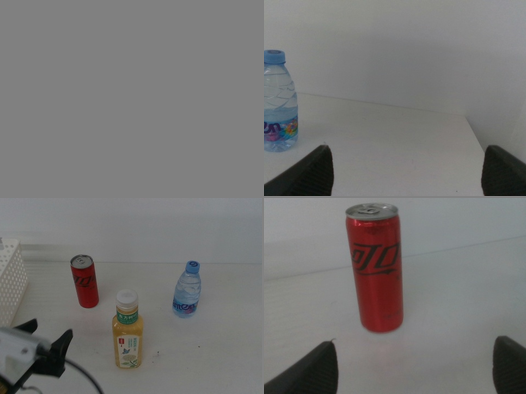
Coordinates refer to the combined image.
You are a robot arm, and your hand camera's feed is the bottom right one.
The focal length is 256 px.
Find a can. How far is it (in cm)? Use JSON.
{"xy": [375, 266], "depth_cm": 26.4}
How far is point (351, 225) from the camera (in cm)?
24.2
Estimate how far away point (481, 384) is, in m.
0.261
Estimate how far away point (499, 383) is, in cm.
11.1
